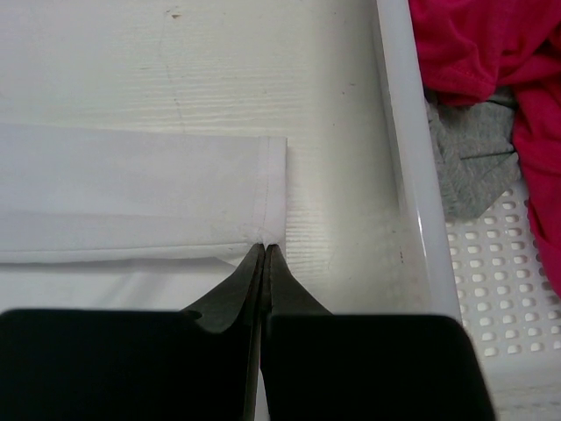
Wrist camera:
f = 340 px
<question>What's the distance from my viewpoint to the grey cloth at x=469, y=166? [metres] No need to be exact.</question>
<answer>around 0.23 metres</answer>
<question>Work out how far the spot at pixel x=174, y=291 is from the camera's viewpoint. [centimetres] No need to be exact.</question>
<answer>around 22 centimetres</answer>
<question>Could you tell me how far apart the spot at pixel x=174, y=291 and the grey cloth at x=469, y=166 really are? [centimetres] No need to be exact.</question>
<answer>around 21 centimetres</answer>
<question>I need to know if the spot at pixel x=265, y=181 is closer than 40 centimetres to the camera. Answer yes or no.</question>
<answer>yes</answer>
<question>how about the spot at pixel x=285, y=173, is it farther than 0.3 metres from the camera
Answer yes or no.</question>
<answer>no</answer>
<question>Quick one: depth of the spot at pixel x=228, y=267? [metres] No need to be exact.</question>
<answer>around 0.22 metres</answer>
